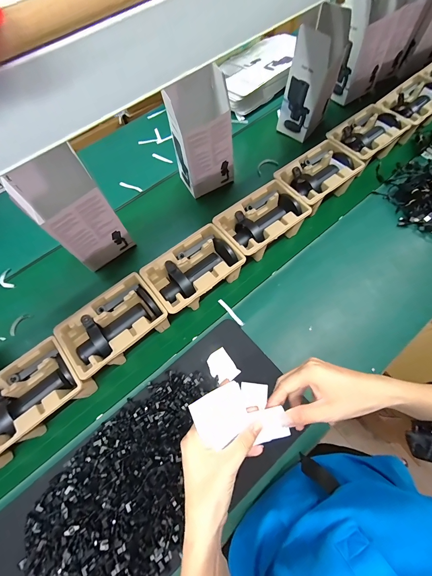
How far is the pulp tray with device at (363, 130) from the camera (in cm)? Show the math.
Edge pixels: (326, 136), (411, 124)
True size ≈ 27.2 cm
Apparent size = √((411 - 326)² + (136 - 124)²) = 86 px
Focal length ≈ 260 px
Distance from the camera = focal length · true size / apparent size = 260 · 27.2 / 86 = 82.2 cm
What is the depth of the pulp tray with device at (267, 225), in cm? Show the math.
Edge pixels: (235, 242), (298, 196)
True size ≈ 21.9 cm
Apparent size = √((298 - 235)² + (242 - 196)²) = 78 px
Distance from the camera = focal length · true size / apparent size = 260 · 21.9 / 78 = 73.0 cm
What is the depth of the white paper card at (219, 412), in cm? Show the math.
Edge pixels: (196, 431), (246, 405)
True size ≈ 6.3 cm
Apparent size = √((246 - 196)² + (431 - 405)²) = 56 px
Distance from the camera = focal length · true size / apparent size = 260 · 6.3 / 56 = 29.2 cm
